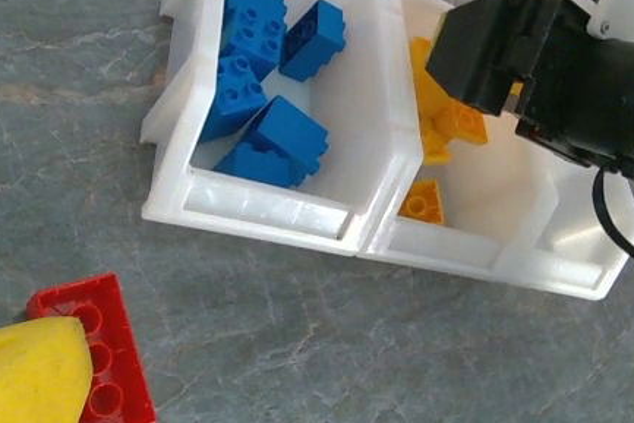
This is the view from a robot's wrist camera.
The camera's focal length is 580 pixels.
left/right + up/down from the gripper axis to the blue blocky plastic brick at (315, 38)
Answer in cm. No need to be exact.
It's 3 centimeters left and 3 centimeters down in the gripper's frame.
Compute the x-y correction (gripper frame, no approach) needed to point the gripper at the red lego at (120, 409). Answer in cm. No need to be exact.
To center the red lego at (120, 409) on the tool axis, the gripper moves 10 centimeters left and 12 centimeters down.
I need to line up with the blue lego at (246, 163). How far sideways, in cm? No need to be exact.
From here, 6 centimeters left.
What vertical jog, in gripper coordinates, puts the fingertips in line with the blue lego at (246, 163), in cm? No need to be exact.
For the arm to point straight at the blue lego at (246, 163), its up/down shift in gripper coordinates is 7 centimeters down.
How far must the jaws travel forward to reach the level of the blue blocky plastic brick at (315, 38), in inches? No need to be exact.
Close to 11 inches.
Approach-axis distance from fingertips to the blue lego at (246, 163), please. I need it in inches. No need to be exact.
8 inches or so.
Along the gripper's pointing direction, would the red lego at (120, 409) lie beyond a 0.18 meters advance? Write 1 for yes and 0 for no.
0
